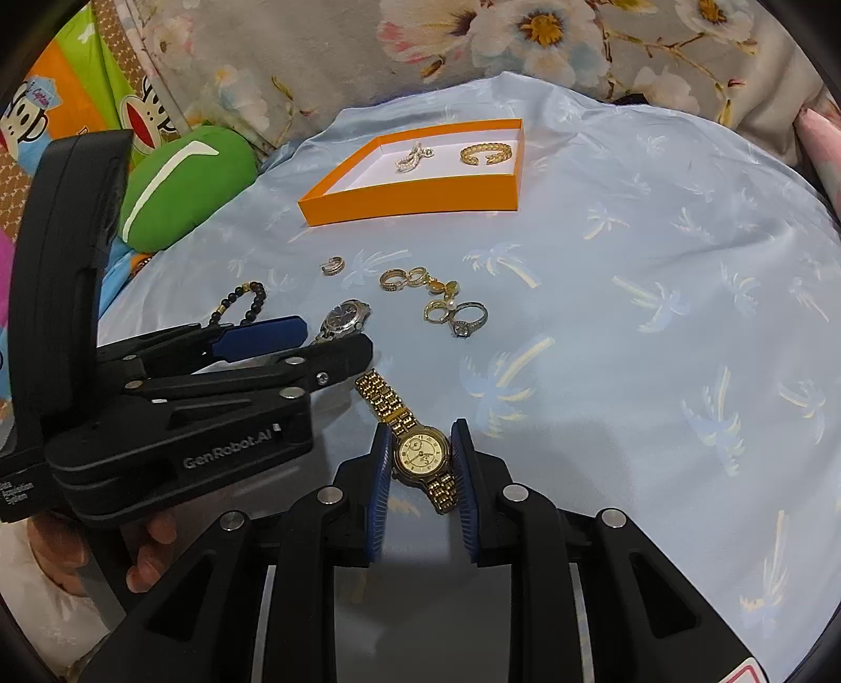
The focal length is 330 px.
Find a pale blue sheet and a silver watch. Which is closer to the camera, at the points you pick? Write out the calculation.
Pale blue sheet: at (652, 366), depth ≈ 12.4 cm
Silver watch: at (346, 319), depth ≈ 18.5 cm
Depths: 12.4 < 18.5
Closer: pale blue sheet
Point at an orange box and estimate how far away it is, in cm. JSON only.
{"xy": [448, 181], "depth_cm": 22.6}
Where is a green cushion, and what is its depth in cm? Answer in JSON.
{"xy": [200, 172], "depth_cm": 46.8}
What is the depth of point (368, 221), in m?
0.27
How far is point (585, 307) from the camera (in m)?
0.16
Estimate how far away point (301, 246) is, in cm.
27.7
